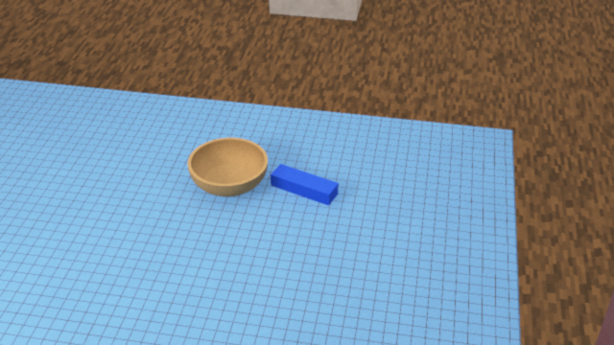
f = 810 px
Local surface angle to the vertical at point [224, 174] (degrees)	90
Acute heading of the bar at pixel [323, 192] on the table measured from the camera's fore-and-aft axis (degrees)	62
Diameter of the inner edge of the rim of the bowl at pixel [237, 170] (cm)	10.1
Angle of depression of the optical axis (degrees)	38
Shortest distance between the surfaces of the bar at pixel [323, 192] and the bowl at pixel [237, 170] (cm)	0.7
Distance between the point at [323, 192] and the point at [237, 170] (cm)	13.9
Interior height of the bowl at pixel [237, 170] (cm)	3.2
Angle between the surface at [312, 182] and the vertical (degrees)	89
